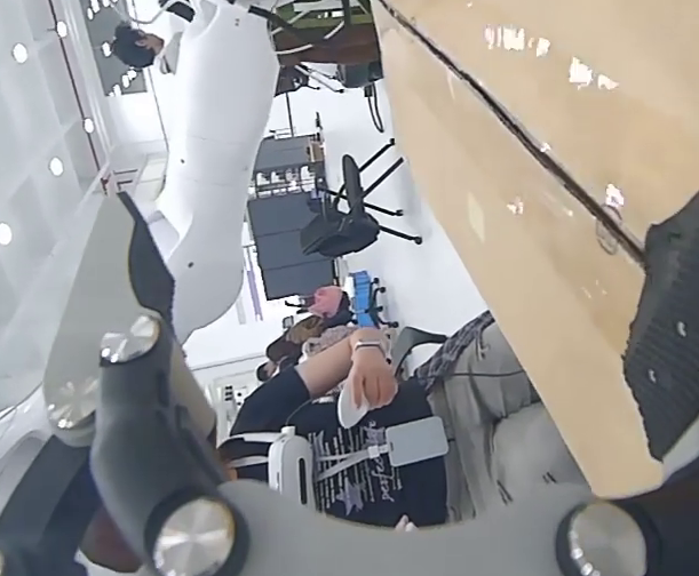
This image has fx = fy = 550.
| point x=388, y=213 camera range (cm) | 387.2 |
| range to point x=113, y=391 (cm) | 8.3 |
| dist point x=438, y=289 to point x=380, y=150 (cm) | 106.9 |
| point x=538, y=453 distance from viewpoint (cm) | 98.0 |
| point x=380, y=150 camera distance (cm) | 365.0 |
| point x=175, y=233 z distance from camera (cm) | 55.3 |
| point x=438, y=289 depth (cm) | 324.7 |
